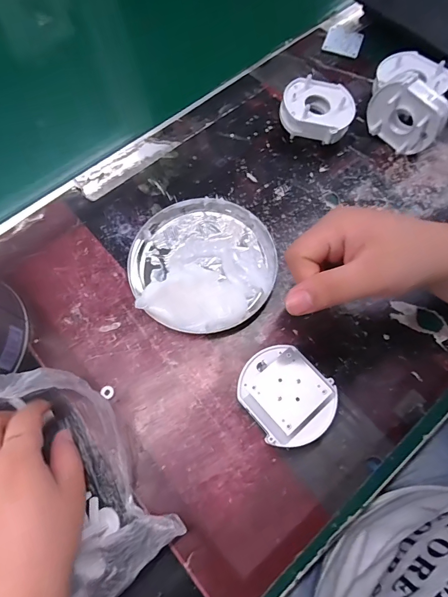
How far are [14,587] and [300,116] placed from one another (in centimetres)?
40.0

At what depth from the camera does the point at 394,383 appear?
0.29 meters

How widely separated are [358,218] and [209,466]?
0.20m

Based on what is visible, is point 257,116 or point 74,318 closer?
point 74,318

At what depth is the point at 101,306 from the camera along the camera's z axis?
0.32 m

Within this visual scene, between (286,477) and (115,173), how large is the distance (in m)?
0.32

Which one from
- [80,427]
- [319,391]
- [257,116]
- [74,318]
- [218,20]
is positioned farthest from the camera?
[218,20]

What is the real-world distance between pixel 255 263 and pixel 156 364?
0.403 feet

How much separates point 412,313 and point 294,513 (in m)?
0.19

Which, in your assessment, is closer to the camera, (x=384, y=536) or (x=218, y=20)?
(x=384, y=536)

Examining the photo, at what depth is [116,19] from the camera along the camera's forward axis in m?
0.75

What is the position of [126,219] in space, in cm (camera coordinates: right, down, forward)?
(-9.4, -7.6, 35.4)

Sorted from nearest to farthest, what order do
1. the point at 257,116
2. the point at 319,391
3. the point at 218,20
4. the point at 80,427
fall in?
1. the point at 319,391
2. the point at 80,427
3. the point at 257,116
4. the point at 218,20

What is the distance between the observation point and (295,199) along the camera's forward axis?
0.36m

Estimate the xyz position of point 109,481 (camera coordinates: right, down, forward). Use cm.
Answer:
(-8.4, 13.5, 26.9)

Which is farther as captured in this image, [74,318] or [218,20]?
[218,20]

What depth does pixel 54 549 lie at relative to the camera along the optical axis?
20.1 centimetres

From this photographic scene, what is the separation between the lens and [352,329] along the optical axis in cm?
30.8

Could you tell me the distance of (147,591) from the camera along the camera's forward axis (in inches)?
9.71

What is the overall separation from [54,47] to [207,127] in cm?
52.4

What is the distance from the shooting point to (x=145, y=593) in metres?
0.25

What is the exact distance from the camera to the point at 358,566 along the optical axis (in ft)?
1.06

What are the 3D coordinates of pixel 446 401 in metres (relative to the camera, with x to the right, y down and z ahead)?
(0.176, 0.081, 0.286)
